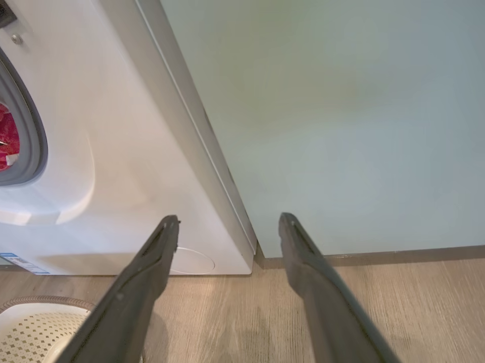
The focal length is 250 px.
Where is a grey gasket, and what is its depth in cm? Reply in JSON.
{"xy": [36, 145], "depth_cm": 29.3}
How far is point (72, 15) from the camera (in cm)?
16.4
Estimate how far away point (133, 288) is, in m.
0.069
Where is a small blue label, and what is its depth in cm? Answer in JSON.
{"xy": [22, 261], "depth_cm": 58.7}
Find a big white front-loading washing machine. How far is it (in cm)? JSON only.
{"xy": [120, 151], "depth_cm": 25.5}
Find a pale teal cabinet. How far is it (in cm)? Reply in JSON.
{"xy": [357, 126], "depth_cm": 21.0}
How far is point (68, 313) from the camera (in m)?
0.416
